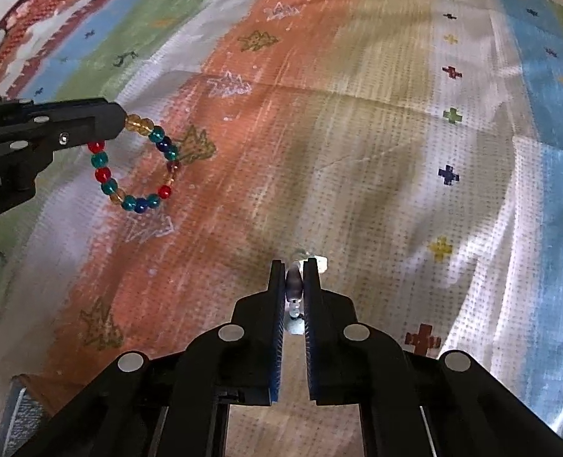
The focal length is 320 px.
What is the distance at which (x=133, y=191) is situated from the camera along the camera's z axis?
0.225m

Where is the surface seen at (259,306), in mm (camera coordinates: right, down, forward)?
(-7, 23, 94)

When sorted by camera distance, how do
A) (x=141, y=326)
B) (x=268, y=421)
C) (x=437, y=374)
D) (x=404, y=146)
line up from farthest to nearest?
(x=404, y=146) > (x=141, y=326) > (x=268, y=421) > (x=437, y=374)

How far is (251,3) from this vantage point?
314mm

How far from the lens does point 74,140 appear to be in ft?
0.368

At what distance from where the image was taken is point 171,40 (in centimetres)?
29.8

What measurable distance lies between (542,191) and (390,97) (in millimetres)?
145

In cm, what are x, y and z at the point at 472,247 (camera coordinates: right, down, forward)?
(12.1, 1.5, 18.0)

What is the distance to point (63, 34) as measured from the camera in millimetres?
358

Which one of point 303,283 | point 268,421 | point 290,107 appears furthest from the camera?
point 290,107

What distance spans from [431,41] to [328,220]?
22.3 cm

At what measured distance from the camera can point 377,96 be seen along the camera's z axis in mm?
235

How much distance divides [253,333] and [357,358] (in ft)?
0.093

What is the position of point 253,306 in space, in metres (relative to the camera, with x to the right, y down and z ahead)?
(-0.008, 0.023, 0.095)

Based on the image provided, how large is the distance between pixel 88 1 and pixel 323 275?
2.013 feet

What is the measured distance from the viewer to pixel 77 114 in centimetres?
11.2

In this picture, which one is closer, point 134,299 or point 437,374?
point 437,374

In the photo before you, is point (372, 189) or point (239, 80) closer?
point (372, 189)

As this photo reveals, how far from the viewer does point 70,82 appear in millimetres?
296

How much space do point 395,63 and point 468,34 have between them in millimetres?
118

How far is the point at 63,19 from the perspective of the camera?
0.387 m

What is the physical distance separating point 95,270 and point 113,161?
92mm

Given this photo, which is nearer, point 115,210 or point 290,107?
point 115,210
